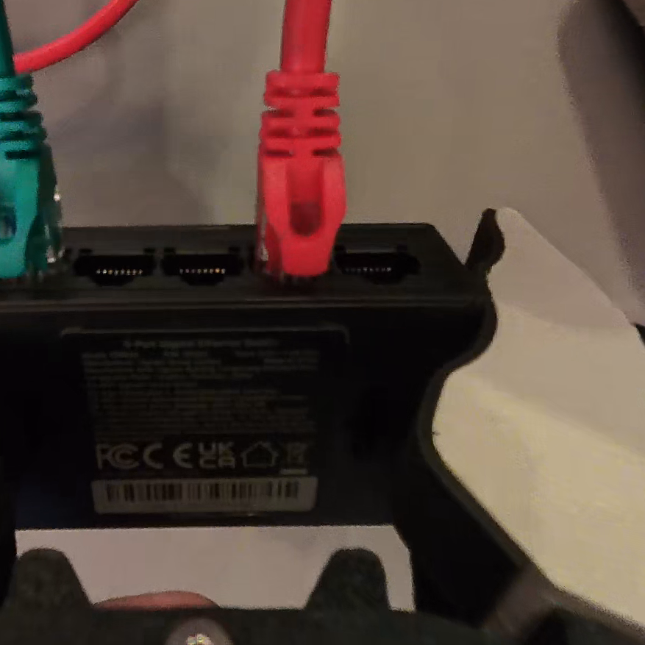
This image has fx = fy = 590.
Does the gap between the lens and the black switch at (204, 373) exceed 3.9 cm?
yes
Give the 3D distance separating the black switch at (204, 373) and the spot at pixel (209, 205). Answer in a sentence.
A string stretched from the black switch at (204, 373) to the spot at pixel (209, 205) would measure 13.0 cm.
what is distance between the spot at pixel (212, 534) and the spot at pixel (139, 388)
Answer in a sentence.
The direct distance between the spot at pixel (212, 534) and the spot at pixel (139, 388) works out to 16.5 cm.
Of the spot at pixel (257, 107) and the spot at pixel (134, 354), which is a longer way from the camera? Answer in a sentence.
As for the spot at pixel (257, 107) and the spot at pixel (134, 354), the farther away is the spot at pixel (257, 107).
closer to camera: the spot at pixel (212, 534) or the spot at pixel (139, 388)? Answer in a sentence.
Between the spot at pixel (212, 534) and the spot at pixel (139, 388), the one more in the foreground is the spot at pixel (139, 388).
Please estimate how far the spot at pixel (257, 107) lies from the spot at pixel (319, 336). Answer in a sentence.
The spot at pixel (257, 107) and the spot at pixel (319, 336) sit about 14.4 cm from each other.
